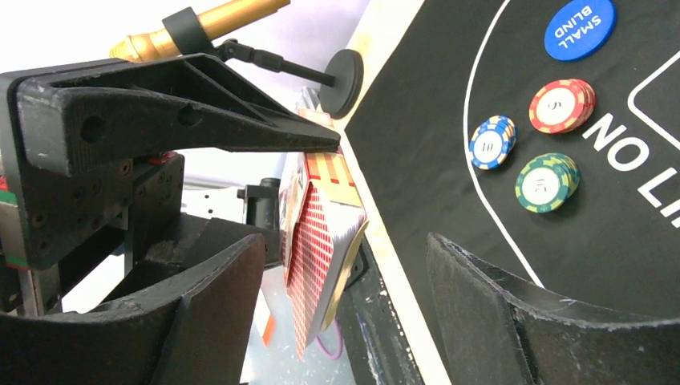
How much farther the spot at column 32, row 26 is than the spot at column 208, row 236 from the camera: 0.280 m.
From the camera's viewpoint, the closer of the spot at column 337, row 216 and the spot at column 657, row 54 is the spot at column 337, row 216.
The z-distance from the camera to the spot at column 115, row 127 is 0.100 m.
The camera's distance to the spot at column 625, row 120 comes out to 0.236 m.
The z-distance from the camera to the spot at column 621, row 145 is 0.236 m.
